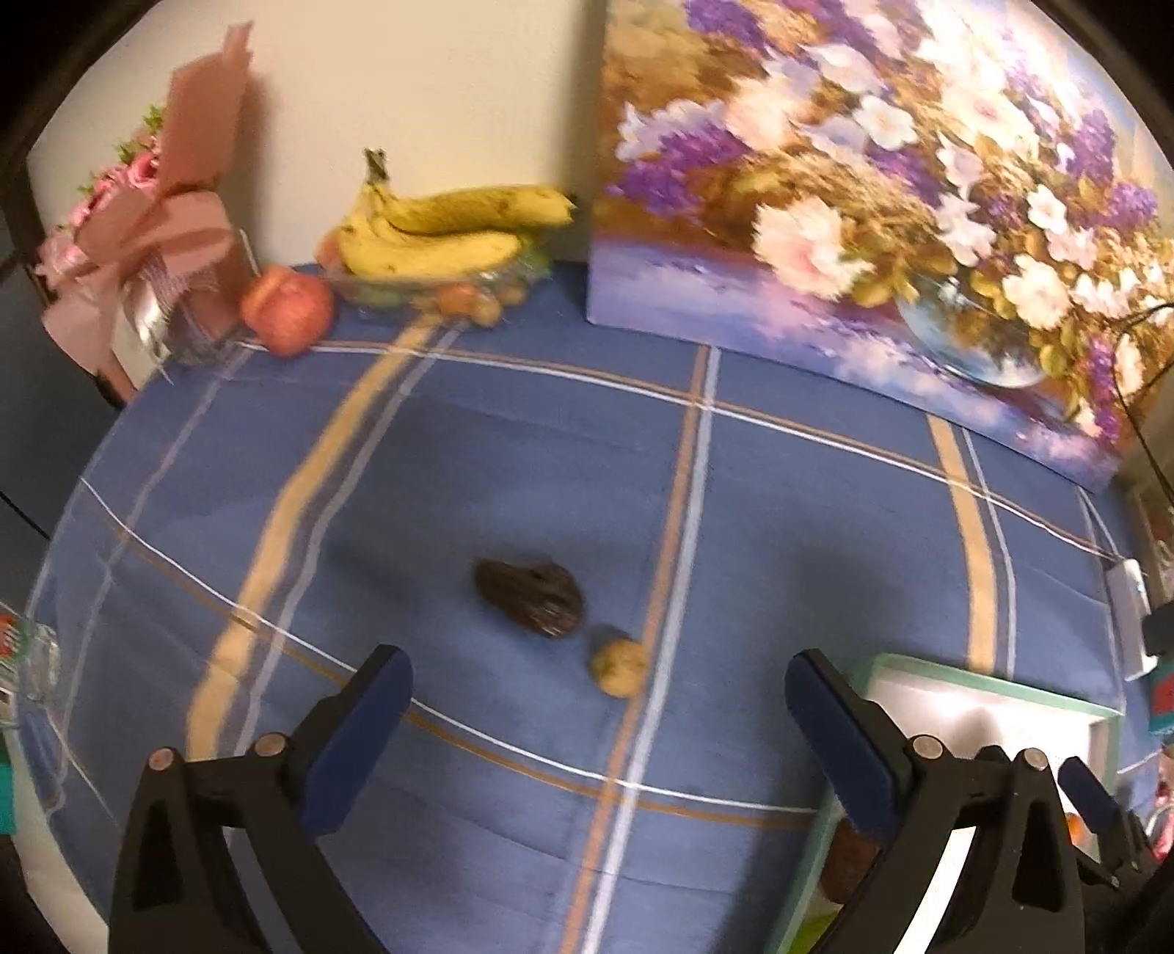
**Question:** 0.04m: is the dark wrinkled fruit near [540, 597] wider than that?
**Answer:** No

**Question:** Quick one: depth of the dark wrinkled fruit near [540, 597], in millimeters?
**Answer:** 184mm

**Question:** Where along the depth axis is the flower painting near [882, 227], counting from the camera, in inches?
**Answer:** 8.2in

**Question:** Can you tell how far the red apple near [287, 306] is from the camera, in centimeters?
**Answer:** 28.1cm

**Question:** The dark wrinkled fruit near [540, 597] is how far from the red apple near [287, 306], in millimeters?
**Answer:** 327mm

